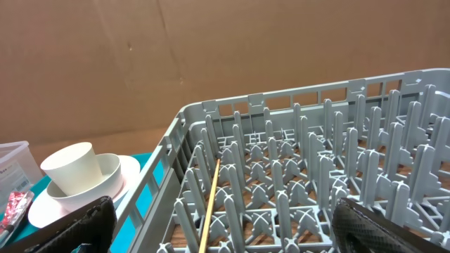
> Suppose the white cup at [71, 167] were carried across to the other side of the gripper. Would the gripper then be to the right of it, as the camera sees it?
no
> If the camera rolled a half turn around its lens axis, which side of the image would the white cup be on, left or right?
right
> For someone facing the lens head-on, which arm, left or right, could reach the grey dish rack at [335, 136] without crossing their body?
left
